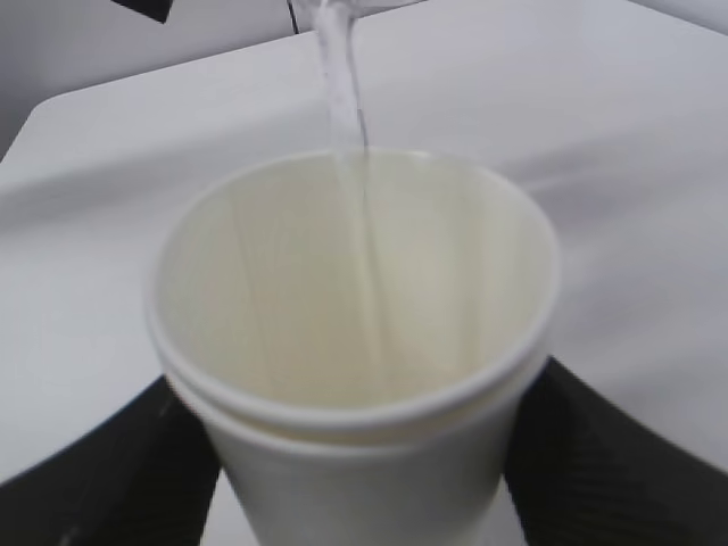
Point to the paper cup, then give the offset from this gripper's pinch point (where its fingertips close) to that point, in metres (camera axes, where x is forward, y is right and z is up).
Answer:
(341, 445), offset (-0.052, -0.002, 0.001)

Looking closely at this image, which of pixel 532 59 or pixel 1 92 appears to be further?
pixel 1 92

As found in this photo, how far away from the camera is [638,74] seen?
0.44 metres

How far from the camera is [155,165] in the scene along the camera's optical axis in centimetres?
45.8

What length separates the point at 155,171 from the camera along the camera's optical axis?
0.45 m

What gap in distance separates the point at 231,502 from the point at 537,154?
0.28 m

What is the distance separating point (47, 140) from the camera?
549 millimetres

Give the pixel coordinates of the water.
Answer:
[347,113]

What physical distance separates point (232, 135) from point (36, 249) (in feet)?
0.58

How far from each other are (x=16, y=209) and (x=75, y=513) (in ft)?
1.48

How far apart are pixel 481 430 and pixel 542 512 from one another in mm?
27

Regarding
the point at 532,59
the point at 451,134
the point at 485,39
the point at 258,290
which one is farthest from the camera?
the point at 485,39

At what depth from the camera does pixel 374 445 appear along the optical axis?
0.07 m

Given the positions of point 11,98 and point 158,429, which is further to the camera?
point 11,98

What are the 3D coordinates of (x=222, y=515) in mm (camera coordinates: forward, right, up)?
(206, -53, -96)

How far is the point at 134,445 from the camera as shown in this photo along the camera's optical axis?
0.253ft

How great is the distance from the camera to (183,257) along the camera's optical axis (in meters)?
0.10

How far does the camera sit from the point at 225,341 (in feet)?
0.36

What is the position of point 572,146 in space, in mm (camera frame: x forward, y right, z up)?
(368, 135, 70)
